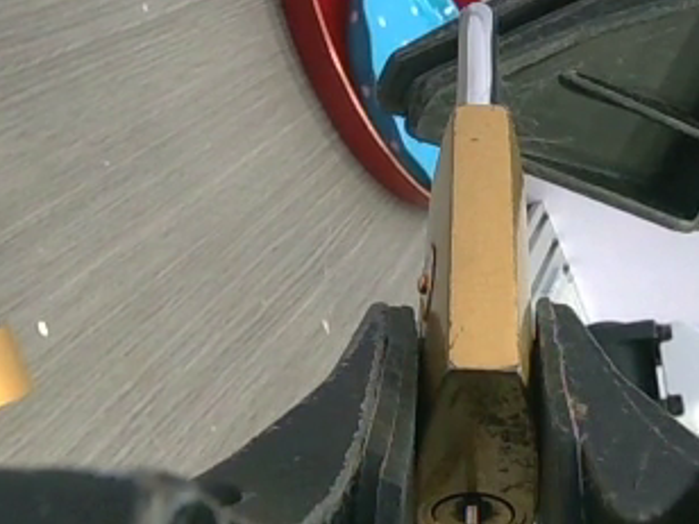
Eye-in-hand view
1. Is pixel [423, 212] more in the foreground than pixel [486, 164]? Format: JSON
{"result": false}
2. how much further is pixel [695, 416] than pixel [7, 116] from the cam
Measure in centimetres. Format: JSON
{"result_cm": 17.1}
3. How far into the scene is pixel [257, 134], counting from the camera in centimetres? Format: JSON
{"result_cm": 50.1}
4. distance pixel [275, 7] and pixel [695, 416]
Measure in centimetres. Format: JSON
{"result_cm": 36.1}
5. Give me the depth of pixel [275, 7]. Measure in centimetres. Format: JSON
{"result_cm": 54.5}
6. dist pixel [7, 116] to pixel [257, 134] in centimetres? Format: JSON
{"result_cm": 15.8}
